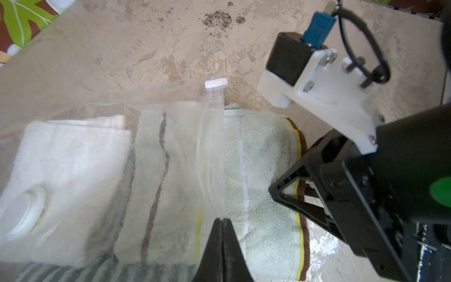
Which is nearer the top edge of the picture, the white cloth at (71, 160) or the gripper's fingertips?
the white cloth at (71, 160)
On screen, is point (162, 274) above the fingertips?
no
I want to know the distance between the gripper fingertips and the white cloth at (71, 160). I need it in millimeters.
206 mm
